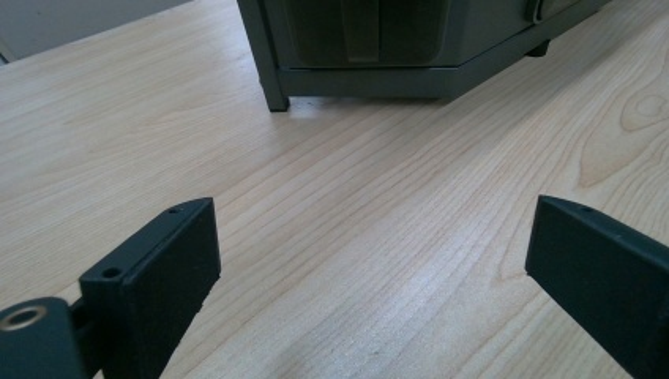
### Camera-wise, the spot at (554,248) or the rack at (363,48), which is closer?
the spot at (554,248)

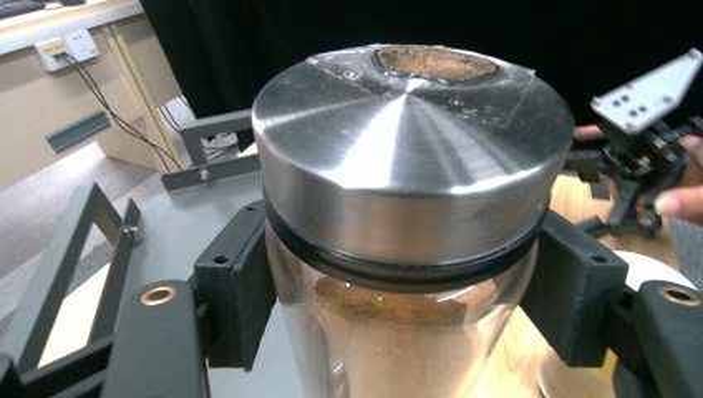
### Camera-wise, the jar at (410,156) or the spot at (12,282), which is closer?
the jar at (410,156)

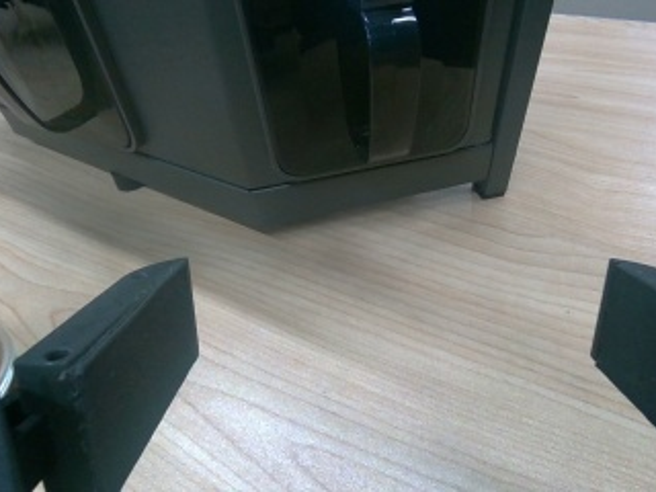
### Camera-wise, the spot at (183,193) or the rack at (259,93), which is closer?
the rack at (259,93)

